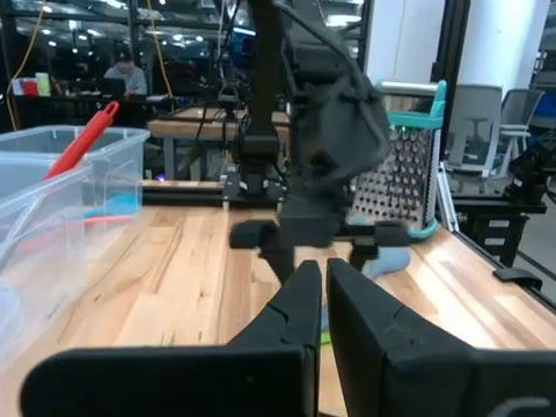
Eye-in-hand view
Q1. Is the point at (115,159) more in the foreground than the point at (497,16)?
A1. yes

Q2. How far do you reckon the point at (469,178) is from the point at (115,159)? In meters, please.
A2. about 3.043 m

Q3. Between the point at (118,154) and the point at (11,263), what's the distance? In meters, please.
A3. about 0.246 m

